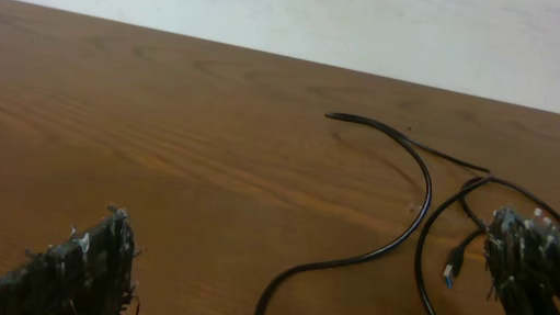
Sideways and up-down adjustment to point the claw at the plug at (450, 273), in millimetres? A rough figure will do. Digits only. Positive means right and down.
Answer: [119, 162]
Along the tool's pointing axis, how far past the tip is the plug at (450, 273), in millimetres? A rough figure will do. Digits only.
Answer: 135
